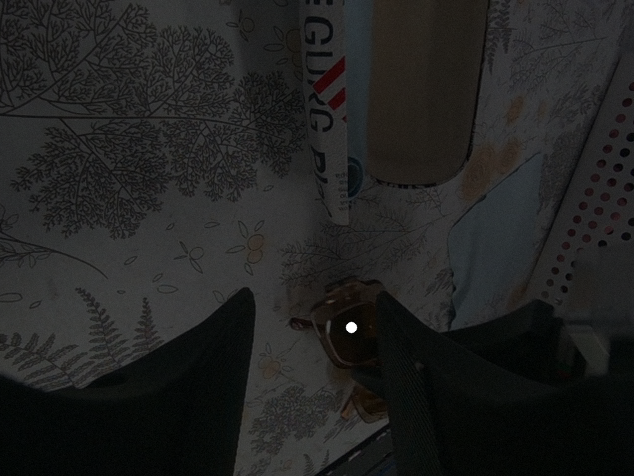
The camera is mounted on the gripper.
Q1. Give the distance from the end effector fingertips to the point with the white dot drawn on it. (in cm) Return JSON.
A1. {"estimate_cm": 10.2}

